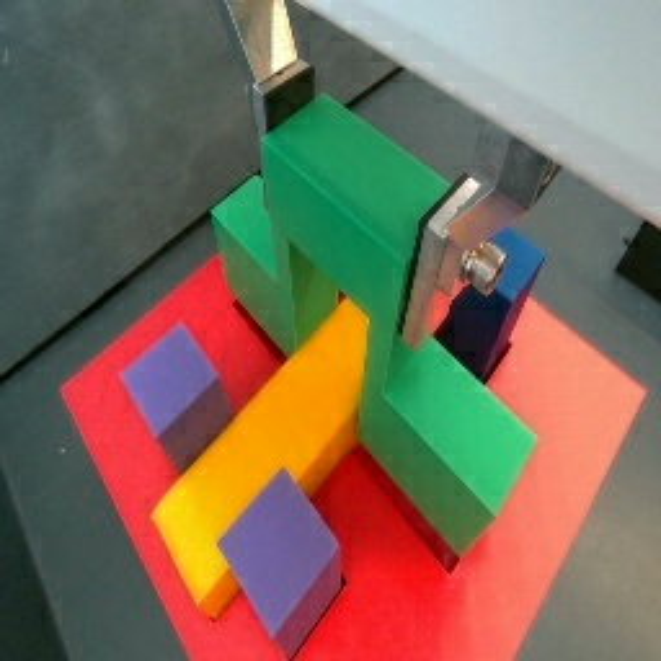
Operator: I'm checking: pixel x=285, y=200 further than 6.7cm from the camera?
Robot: Yes
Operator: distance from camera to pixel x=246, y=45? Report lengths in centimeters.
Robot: Approximately 13.8cm.
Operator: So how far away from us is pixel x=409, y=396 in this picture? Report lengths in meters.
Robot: Depth: 0.166m.
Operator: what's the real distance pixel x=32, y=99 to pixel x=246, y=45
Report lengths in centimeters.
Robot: I get 24.8cm.
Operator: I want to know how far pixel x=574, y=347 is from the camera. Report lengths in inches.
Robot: 9.0in from the camera.
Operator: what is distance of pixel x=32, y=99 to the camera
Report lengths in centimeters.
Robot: The depth is 29.3cm.
